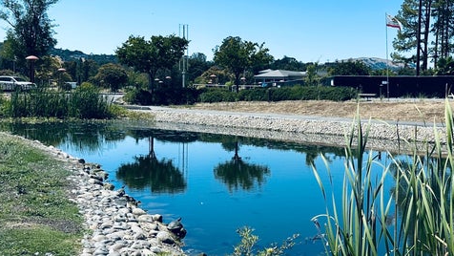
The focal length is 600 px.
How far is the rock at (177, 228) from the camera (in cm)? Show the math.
Endpoints: (174, 219), (180, 238)
Real span ≈ 28.6 cm
Span in pixels = √((180 - 174)² + (238 - 219)²) = 20 px
Distance = focal length × real span / span in pixels = 600 × 28.6 / 20 = 858.0 cm
